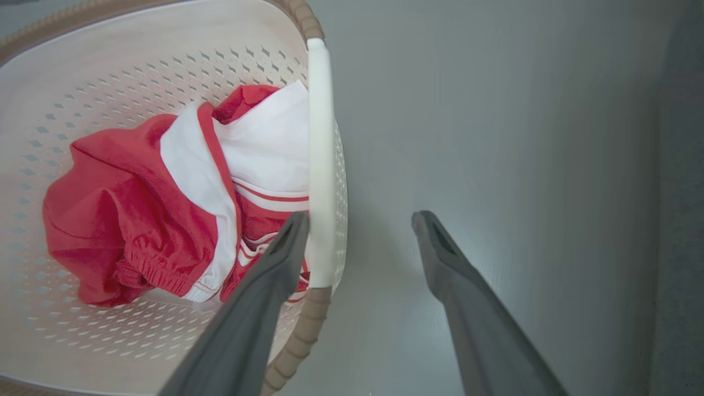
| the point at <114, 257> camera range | 23.1 cm |
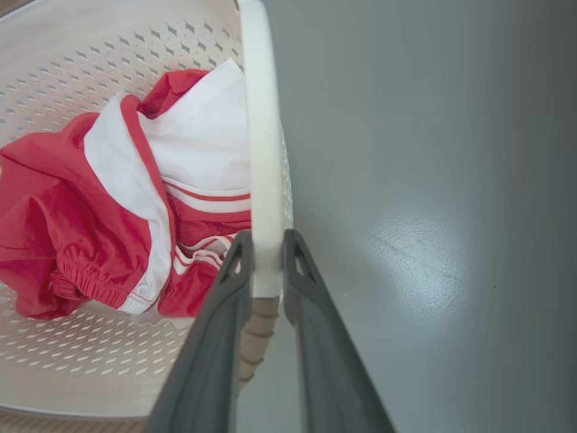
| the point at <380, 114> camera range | 24.4 cm |
